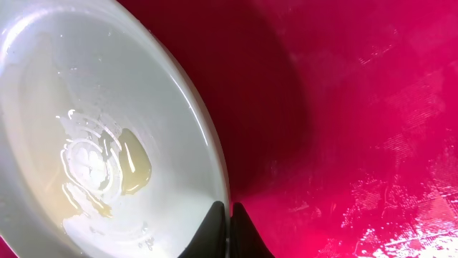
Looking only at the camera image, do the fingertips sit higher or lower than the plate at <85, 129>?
Lower.
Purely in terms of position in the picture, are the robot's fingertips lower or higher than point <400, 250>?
Higher.
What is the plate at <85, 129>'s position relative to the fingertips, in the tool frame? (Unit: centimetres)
Left: 8.1 cm, up: 1.6 cm and forward: 4.7 cm.
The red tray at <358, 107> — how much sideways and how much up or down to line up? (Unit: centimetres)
Right: 4.5 cm and up: 4.5 cm.
